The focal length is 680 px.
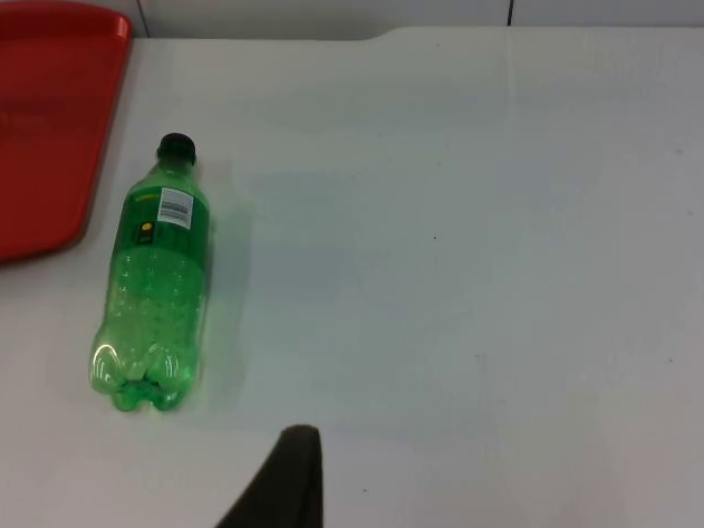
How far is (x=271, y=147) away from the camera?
0.62m

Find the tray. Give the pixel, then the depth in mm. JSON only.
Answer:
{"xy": [51, 122], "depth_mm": 650}

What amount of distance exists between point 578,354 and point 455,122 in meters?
0.26

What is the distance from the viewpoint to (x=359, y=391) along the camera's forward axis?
1.461 feet

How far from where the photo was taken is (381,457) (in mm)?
415

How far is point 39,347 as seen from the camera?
48.0cm

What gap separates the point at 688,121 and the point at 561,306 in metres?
0.25

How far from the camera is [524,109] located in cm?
63.5

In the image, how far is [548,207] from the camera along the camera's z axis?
55.1 cm

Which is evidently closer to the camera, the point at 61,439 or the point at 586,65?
the point at 61,439

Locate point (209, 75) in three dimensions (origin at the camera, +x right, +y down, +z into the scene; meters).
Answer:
(-0.144, -0.190, 0.696)

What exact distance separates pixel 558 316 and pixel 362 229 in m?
0.17

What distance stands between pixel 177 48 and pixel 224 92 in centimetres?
9.9

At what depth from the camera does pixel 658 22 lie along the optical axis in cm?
71.6

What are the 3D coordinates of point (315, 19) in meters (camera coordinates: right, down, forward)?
(-0.040, -0.262, 0.743)

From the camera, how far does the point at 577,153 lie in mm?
592

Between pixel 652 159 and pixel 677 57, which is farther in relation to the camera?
pixel 677 57
